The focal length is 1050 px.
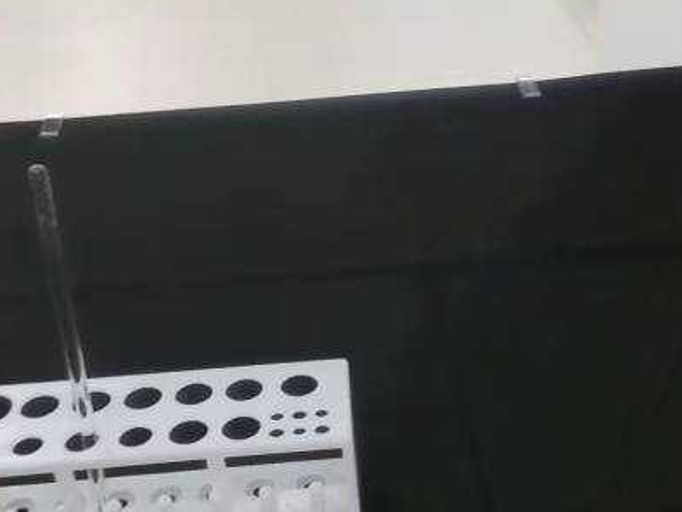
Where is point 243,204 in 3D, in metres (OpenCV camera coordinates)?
(-0.088, -0.046, 0.966)

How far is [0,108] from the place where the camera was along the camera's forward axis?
2.945 metres

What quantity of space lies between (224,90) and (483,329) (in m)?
2.279

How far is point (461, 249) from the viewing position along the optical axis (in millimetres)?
881

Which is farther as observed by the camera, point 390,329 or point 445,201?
point 445,201

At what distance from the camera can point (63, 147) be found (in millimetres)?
1079

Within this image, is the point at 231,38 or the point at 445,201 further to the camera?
the point at 231,38

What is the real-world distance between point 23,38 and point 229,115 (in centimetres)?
244.6

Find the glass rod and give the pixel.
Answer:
(64, 327)

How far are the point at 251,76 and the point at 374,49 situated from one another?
383 millimetres

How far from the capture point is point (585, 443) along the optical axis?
2.220 feet

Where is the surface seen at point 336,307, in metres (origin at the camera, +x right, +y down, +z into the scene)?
(-0.003, 0.040, 0.824)

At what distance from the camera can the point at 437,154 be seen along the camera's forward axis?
102.3cm

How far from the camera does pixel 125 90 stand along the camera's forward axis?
2.995 meters

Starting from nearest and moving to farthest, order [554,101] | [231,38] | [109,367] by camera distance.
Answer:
1. [109,367]
2. [554,101]
3. [231,38]

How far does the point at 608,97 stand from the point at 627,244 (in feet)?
0.949

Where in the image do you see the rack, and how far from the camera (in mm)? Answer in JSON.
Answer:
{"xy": [149, 492], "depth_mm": 639}

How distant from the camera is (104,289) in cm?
86.4

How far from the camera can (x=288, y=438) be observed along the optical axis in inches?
22.56
